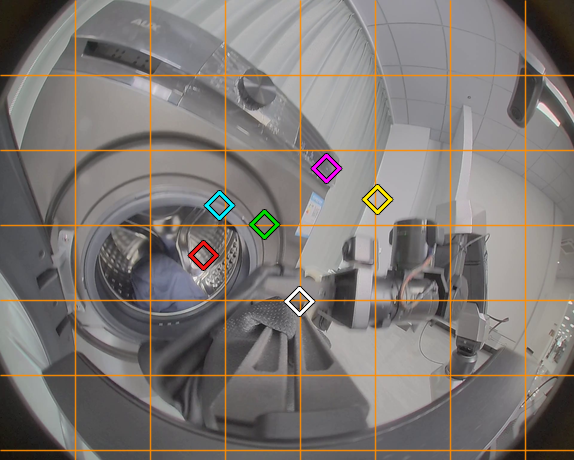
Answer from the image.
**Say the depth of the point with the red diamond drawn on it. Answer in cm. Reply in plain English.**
Close to 54.2 cm.

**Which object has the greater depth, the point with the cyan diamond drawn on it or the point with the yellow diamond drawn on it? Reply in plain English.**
The farther one is the point with the yellow diamond drawn on it.

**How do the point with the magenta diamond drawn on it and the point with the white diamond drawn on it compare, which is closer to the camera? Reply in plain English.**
That's the point with the white diamond drawn on it.

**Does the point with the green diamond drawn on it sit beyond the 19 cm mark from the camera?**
yep

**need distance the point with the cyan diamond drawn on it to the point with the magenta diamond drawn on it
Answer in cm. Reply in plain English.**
The distance is about 25.9 cm.

